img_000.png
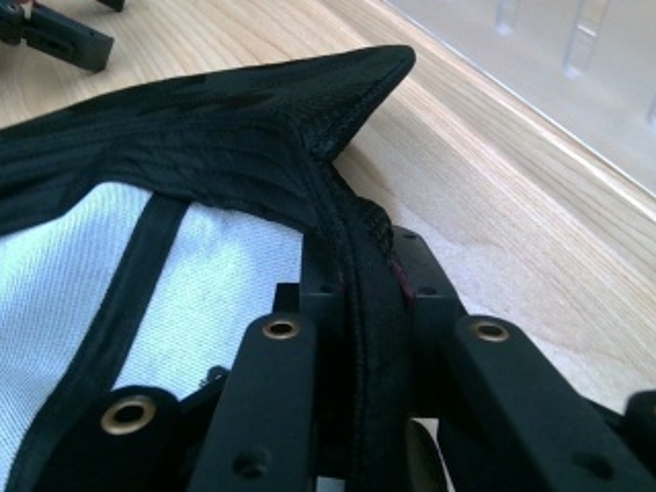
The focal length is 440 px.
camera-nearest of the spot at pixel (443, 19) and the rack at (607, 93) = the rack at (607, 93)
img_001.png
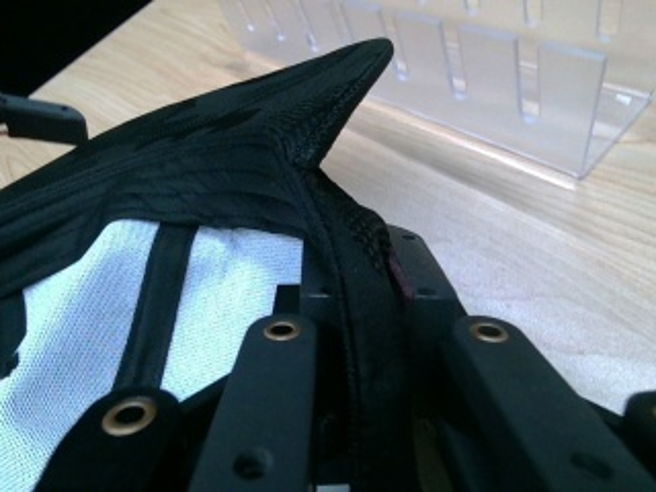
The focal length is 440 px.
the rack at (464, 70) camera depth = 210 mm
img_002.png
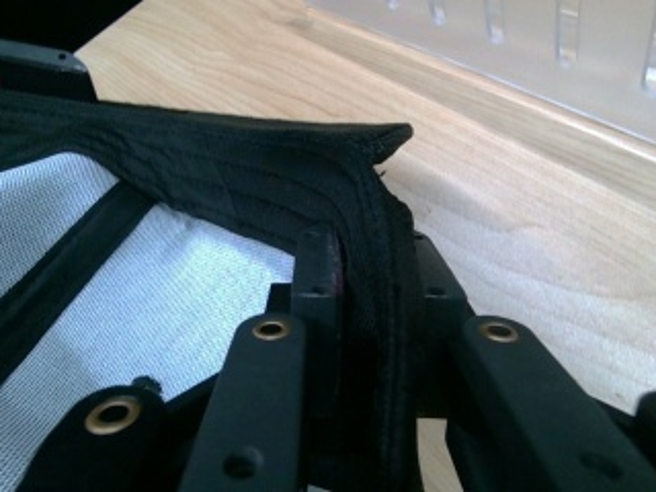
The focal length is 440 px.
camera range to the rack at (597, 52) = 183 mm
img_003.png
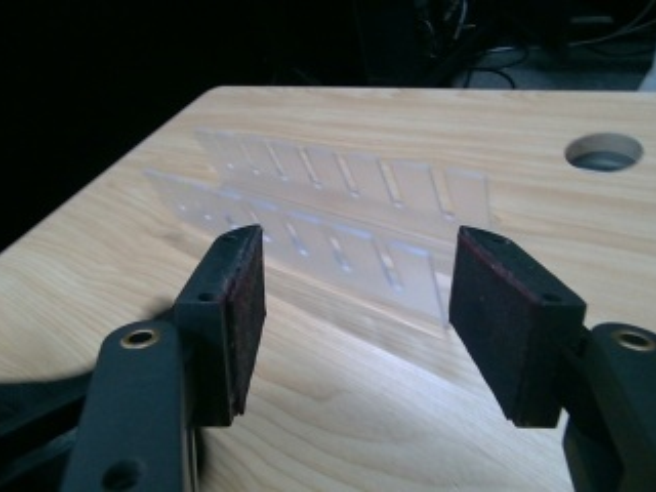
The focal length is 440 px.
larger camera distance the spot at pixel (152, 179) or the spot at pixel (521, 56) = the spot at pixel (521, 56)
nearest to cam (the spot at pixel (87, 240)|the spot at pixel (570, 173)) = the spot at pixel (570, 173)
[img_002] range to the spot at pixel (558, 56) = 200 mm
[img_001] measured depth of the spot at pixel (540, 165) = 222 mm
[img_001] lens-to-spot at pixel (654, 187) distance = 198 mm
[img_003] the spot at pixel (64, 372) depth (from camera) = 336 mm
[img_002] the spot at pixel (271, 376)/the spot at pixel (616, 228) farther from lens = the spot at pixel (616, 228)
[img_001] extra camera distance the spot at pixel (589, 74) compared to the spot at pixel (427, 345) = 86 mm
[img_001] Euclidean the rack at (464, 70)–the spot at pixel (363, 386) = 185 mm
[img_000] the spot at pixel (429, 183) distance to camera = 188 mm
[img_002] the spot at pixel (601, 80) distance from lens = 193 mm
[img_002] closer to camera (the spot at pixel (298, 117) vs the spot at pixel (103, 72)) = the spot at pixel (298, 117)
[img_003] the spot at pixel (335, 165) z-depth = 348 mm
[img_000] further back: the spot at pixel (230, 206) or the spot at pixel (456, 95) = the spot at pixel (456, 95)
